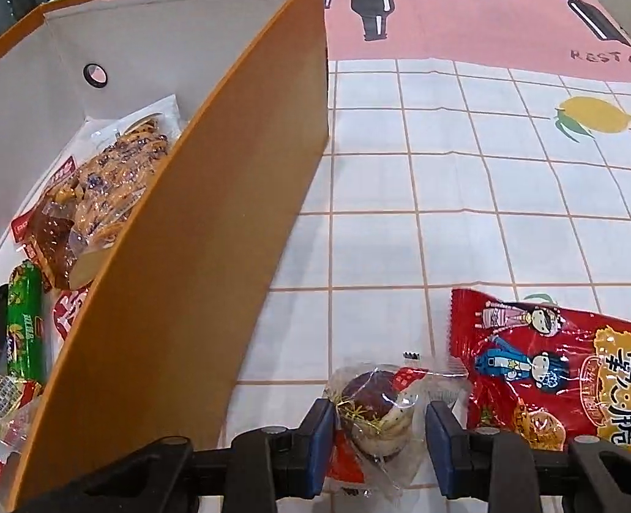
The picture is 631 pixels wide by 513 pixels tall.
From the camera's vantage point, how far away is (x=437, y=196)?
0.258m

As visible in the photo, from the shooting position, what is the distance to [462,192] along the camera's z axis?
0.848ft

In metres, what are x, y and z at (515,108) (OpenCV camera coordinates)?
(0.145, -0.114, 0.305)

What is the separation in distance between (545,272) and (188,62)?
0.250 m

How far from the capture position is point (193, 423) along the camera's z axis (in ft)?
0.524

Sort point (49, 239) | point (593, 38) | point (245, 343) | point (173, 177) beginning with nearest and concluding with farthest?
point (173, 177)
point (245, 343)
point (49, 239)
point (593, 38)

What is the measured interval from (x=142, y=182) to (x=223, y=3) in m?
0.112

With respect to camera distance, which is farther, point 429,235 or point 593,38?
point 593,38

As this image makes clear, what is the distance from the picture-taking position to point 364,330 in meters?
0.213

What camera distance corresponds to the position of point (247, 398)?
0.199m

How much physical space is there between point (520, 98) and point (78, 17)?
1.083 ft

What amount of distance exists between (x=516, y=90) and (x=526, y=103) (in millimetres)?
17

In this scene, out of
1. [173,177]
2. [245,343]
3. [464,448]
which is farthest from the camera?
[245,343]

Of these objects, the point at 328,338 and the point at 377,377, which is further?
the point at 328,338

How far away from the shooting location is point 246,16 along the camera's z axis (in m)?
0.232

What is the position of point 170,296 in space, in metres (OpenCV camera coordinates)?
(-0.044, 0.011, 0.133)

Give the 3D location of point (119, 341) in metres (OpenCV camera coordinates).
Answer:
(-0.052, 0.020, 0.109)

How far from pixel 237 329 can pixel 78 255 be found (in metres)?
0.090

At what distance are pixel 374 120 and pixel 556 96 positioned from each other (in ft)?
0.511

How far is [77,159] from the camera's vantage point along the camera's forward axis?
30.9 cm

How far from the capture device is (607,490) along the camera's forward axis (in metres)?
0.059

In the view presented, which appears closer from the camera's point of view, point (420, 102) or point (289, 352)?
point (289, 352)

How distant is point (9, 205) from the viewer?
0.897 feet
